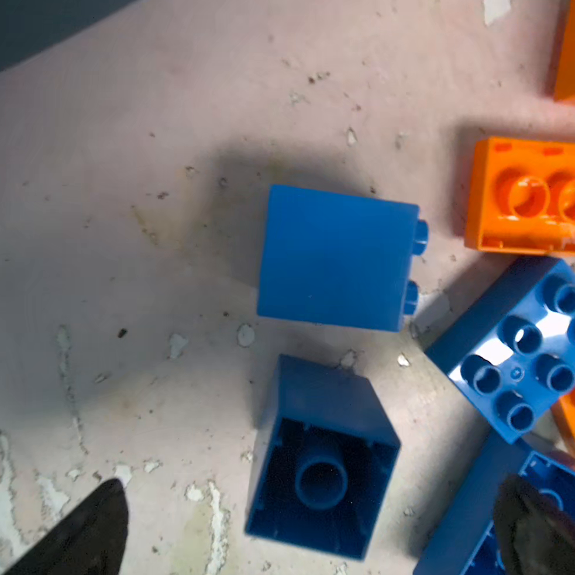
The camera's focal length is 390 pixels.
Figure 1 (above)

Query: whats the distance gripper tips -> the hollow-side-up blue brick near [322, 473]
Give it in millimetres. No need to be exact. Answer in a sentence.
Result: The distance separating the hollow-side-up blue brick near [322, 473] from the fingertips is 13 mm.
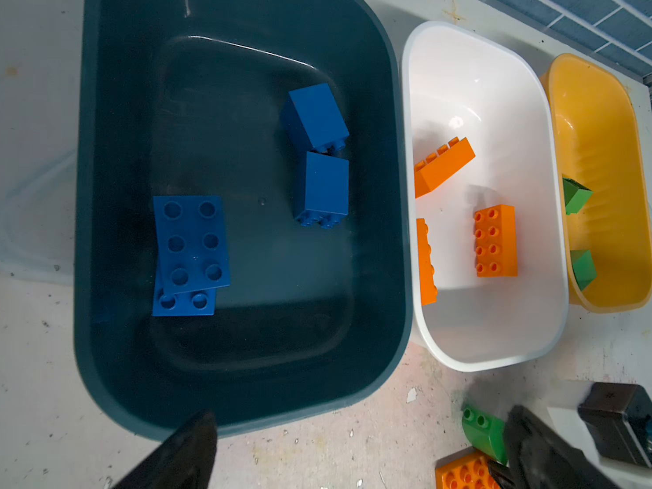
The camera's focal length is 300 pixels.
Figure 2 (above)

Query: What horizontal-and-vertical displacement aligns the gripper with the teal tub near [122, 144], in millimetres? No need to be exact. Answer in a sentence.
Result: Lining up the fingers on the teal tub near [122, 144] means moving them 124 mm to the left and 63 mm up.
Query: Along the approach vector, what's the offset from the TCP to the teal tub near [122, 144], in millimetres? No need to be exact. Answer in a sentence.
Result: The along-axis distance from the fingertips to the teal tub near [122, 144] works out to 105 mm.
